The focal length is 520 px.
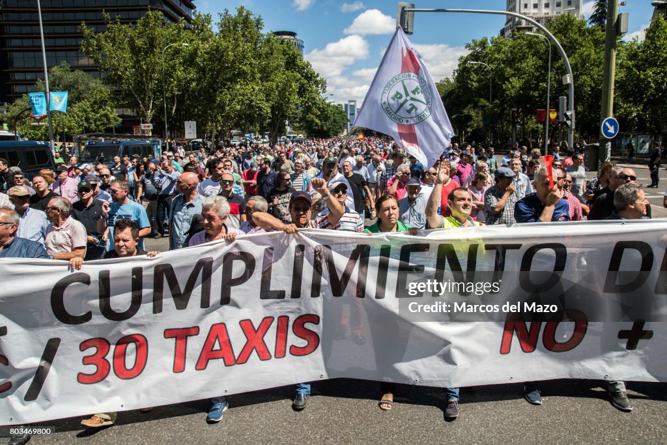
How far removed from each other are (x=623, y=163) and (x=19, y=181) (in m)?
34.1

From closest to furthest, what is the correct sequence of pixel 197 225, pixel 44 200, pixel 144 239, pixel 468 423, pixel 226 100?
pixel 468 423 < pixel 197 225 < pixel 44 200 < pixel 144 239 < pixel 226 100

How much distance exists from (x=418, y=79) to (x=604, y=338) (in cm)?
274

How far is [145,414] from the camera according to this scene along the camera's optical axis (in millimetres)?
3852

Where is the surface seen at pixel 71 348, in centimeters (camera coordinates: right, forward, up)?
(-190, 374, -91)

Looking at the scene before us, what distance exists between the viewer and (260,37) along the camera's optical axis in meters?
55.5

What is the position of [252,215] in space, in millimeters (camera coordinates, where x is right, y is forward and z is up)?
(-670, 4273, 59)

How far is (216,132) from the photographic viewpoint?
2055 inches

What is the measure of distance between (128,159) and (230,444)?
45.0 feet

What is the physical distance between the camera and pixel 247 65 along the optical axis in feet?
144

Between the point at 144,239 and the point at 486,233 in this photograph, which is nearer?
the point at 486,233

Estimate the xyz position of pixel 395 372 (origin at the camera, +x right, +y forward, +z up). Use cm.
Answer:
(47, 394, -114)

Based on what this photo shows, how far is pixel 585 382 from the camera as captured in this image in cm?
421

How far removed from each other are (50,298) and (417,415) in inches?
110

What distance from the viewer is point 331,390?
412 cm

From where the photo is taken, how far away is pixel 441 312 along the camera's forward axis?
3.99 m

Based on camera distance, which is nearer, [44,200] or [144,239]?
[44,200]

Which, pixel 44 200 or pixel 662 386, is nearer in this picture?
pixel 662 386

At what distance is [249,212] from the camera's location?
16.7 feet

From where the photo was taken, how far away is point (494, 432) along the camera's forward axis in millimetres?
3482

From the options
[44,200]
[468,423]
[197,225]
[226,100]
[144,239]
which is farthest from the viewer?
[226,100]

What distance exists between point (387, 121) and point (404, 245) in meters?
1.48

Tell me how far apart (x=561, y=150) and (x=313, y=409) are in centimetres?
5274
